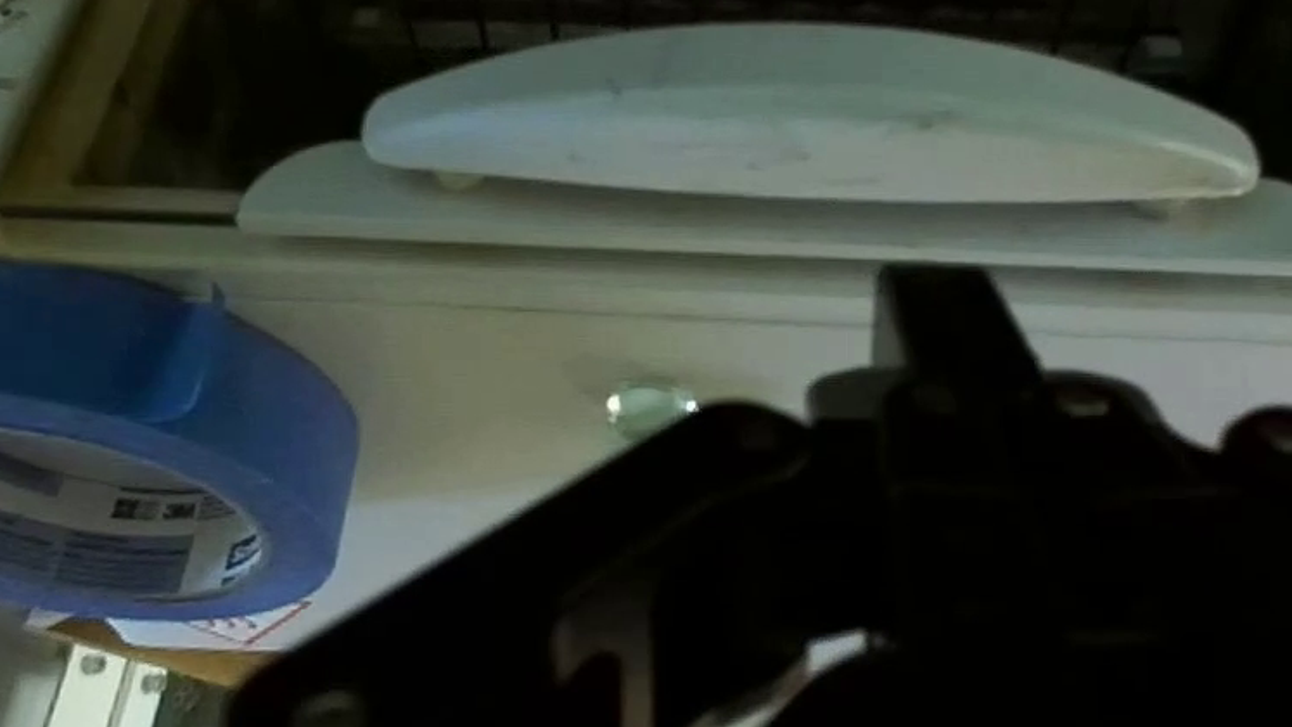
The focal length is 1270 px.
<question>Seen from the camera, does the white oven @ (x=485, y=19) appear farther or closer than the white curved handle @ (x=846, y=115)?</question>
<answer>farther</answer>
<question>Would a person carrying the white curved handle @ (x=846, y=115) over to the white oven @ (x=485, y=19) have to move it toward the right or the left side of the photo?</question>
<answer>left</answer>
<question>Can you tell me if the blue tape roll @ (x=38, y=430) is right or left of the white oven @ (x=485, y=19) in this shot?</question>
<answer>left</answer>
<question>Please state whether the white curved handle @ (x=846, y=115) is down or up from the blue tape roll @ (x=38, y=430) in the image frame.</question>
<answer>up</answer>
<question>Is the white curved handle @ (x=846, y=115) more than 5 cm wide from edge to edge? Return a boolean.</question>
<answer>false</answer>
